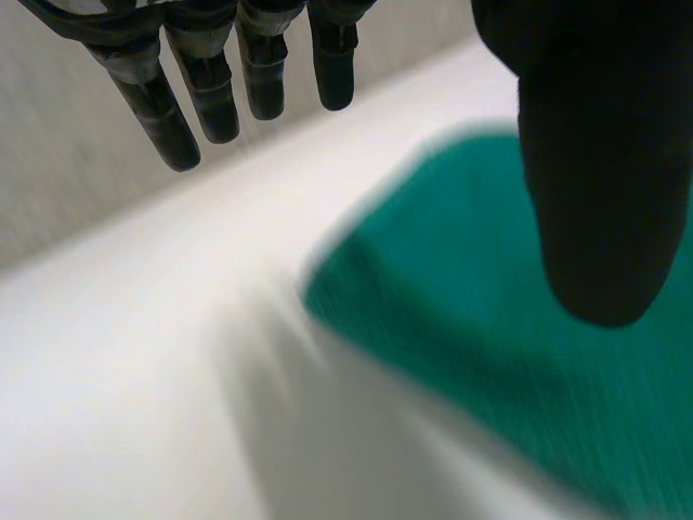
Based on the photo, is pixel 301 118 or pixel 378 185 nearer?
pixel 378 185

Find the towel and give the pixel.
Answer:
(510, 324)

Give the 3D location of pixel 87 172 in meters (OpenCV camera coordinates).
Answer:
(-0.358, -0.125, 0.580)

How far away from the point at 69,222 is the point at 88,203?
0.037m

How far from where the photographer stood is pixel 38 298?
469 mm

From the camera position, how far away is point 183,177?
0.636 m

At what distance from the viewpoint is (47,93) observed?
530 mm

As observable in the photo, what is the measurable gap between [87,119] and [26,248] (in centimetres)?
19.6

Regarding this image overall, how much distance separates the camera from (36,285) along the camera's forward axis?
0.505 meters

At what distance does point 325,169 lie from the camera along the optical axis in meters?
0.510

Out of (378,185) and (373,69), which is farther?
(373,69)

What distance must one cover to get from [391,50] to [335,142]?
0.266 meters

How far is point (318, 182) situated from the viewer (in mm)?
484

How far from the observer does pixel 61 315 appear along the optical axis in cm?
41.8

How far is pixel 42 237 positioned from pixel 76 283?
6.76 inches

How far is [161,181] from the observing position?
627 millimetres

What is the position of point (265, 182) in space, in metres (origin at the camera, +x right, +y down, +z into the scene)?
(-0.102, -0.102, 0.533)
